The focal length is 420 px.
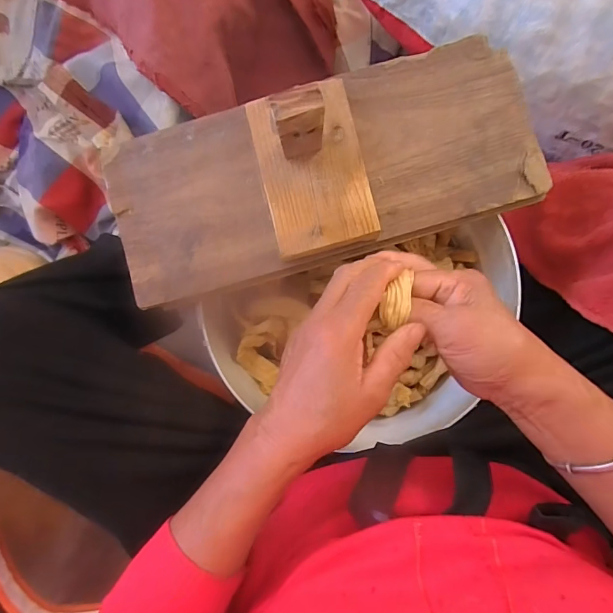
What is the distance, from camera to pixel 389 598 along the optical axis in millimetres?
235

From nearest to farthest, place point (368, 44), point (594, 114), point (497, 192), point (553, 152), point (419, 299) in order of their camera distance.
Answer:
point (419, 299), point (497, 192), point (594, 114), point (553, 152), point (368, 44)

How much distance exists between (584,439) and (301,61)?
64.7cm

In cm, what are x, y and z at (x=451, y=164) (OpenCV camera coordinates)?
(13.0, -12.8, 37.4)

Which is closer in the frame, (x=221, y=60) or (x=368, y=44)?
(x=221, y=60)

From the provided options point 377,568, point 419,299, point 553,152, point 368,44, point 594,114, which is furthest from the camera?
point 368,44

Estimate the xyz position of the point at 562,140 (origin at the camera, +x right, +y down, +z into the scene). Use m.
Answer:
(0.328, -0.214, 0.535)

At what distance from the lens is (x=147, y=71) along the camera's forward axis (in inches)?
21.37

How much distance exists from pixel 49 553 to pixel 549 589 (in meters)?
0.519

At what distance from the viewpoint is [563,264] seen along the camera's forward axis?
43.7 cm

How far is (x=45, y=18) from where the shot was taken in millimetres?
629

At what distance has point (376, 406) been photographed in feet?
0.845

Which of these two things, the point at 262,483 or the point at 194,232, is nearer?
the point at 262,483

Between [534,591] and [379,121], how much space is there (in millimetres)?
362

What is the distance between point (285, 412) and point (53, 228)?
1.795 ft

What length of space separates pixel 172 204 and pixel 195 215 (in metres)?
0.024

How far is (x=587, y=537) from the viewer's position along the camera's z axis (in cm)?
30.0

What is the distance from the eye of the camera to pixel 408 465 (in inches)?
13.07

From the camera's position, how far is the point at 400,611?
0.746ft

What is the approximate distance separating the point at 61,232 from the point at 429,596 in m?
0.655

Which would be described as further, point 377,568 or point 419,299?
point 419,299

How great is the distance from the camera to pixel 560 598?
21.2 centimetres

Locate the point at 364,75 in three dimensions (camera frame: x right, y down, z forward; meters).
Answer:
(0.052, -0.207, 0.373)
